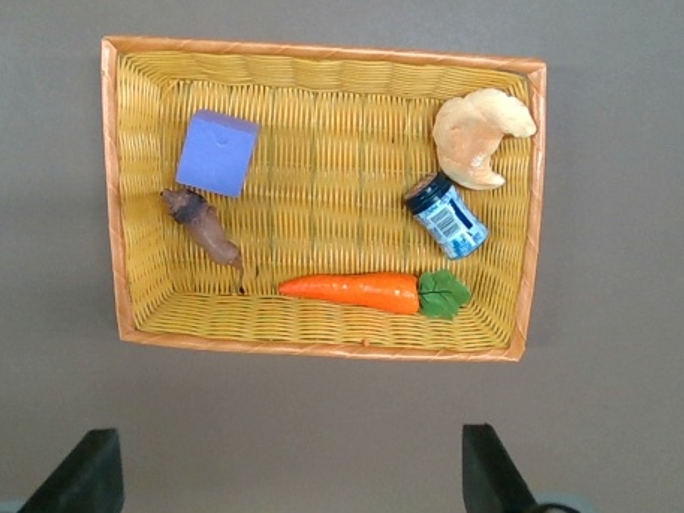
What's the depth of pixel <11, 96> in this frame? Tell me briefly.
Its depth is about 22.1 inches.

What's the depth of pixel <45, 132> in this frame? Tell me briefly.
Its depth is about 22.5 inches.

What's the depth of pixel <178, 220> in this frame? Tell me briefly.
Its depth is about 20.9 inches.

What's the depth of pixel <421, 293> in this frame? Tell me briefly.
Its depth is about 23.2 inches.

